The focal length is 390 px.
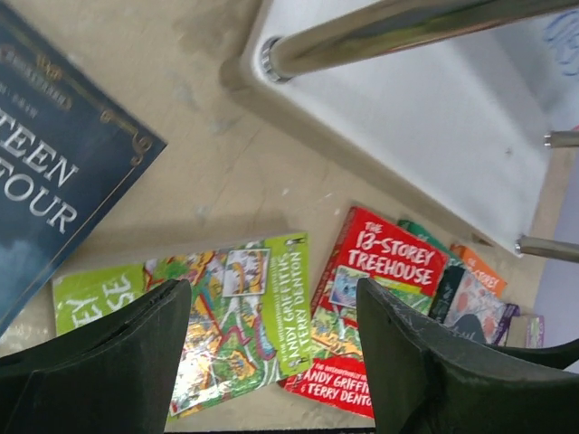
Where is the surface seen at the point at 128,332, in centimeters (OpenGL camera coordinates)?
(-3.8, -2.7, -9.1)

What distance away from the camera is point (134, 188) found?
0.276 m

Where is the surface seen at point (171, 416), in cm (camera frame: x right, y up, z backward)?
(-8.8, -14.8, -28.5)

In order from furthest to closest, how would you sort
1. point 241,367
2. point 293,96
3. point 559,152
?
1. point 559,152
2. point 241,367
3. point 293,96

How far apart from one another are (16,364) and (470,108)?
0.446 meters

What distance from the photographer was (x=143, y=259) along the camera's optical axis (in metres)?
0.257

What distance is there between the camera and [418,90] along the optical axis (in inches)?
14.02

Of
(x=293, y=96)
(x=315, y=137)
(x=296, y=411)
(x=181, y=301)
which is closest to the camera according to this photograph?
(x=181, y=301)

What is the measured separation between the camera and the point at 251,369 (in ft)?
1.058

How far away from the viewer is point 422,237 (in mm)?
462

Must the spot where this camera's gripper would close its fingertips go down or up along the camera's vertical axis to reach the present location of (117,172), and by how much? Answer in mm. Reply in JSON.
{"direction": "up", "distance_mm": 53}

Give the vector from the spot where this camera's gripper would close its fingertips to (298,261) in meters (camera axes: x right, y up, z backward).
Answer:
(0.014, -0.013, -0.190)

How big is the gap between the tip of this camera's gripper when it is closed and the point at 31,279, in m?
0.146

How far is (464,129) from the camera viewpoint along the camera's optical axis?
41.3 centimetres

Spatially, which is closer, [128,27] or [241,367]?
[128,27]

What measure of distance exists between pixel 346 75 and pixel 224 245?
0.525 feet

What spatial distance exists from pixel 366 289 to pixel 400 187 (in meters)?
0.354

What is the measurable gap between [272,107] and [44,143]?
0.183 metres

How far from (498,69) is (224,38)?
1.047ft

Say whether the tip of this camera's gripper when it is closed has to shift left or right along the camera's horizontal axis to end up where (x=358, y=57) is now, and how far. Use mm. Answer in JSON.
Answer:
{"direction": "right", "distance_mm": 43}

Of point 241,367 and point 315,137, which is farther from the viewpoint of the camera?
point 315,137

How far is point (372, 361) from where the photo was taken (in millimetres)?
120

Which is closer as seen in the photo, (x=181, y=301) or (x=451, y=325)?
(x=181, y=301)

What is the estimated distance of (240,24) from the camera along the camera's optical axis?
309 millimetres

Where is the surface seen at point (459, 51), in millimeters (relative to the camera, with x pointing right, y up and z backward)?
(170, 165, -386)

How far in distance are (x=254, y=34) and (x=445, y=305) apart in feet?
1.255

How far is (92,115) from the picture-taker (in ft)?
0.721
